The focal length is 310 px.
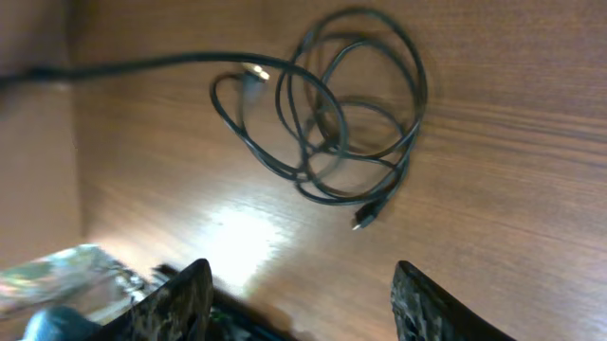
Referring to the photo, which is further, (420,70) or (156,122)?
(156,122)

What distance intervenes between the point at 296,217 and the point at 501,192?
0.24 meters

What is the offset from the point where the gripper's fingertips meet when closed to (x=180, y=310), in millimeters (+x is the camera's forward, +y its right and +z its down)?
(-23, -28, -2)

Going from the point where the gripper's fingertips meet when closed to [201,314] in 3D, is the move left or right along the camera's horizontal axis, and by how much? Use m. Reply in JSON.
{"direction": "left", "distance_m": 0.028}

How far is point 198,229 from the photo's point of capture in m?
0.54

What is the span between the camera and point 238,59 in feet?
1.43

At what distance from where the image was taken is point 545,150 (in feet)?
0.85

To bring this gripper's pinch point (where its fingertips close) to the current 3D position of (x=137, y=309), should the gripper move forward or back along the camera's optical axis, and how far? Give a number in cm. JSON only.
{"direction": "back", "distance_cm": 3.1}

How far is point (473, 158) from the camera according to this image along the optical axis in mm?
291

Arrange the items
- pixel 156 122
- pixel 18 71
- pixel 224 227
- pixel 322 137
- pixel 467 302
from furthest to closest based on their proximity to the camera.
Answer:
pixel 18 71 → pixel 156 122 → pixel 224 227 → pixel 322 137 → pixel 467 302

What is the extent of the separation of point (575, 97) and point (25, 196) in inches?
38.38

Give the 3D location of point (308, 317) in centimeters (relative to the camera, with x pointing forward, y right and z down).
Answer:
(42.9, 1.1, 20.8)

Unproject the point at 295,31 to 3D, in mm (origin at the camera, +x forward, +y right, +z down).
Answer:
(379, -7, -170)

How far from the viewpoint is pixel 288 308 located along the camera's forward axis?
44.7cm

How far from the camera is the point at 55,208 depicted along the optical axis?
75.1cm

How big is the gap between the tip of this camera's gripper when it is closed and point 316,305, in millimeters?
358

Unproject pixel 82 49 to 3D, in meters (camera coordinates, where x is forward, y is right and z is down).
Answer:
(0.683, -0.489, -0.269)

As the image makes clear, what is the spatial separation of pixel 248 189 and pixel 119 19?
0.44 metres

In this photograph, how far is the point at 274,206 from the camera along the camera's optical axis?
435mm

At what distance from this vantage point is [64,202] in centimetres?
76.6

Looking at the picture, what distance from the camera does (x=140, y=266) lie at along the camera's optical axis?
672mm

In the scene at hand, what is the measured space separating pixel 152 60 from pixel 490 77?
527 millimetres

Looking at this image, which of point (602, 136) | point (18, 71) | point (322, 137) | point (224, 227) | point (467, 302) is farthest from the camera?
point (18, 71)

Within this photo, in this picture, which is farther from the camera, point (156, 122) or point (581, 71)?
point (156, 122)

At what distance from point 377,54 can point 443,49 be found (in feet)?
0.22

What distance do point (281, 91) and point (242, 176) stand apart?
0.466 ft
